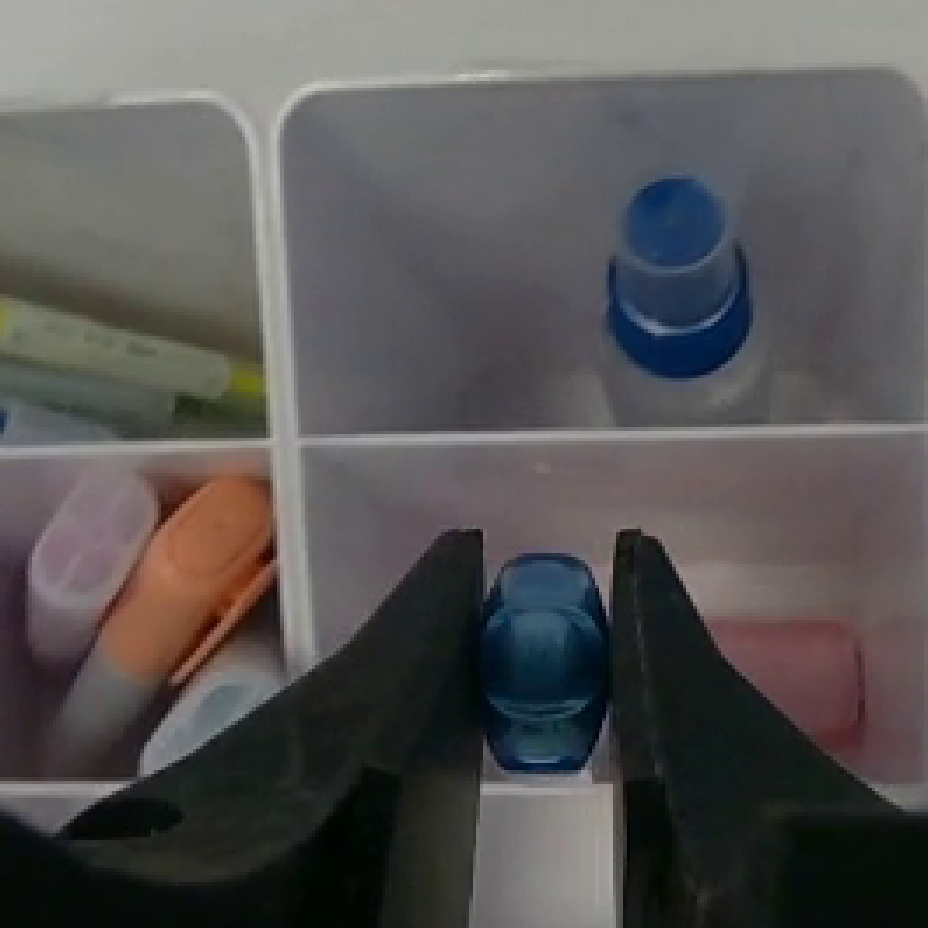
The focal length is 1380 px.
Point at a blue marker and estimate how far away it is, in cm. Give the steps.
Position in the image: (544, 632)
Endpoints: (544, 555), (544, 772)
Size in the image = 772 - 555 = 217 px
Actual size ≈ 2.0 cm
Distance = focal length * actual size / size in the image = 1380 * 2.0 / 217 = 12.7 cm
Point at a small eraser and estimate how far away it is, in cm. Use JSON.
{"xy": [807, 670], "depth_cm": 26.5}
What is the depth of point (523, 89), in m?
0.198
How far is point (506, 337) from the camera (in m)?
0.284
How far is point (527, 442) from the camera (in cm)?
20.1
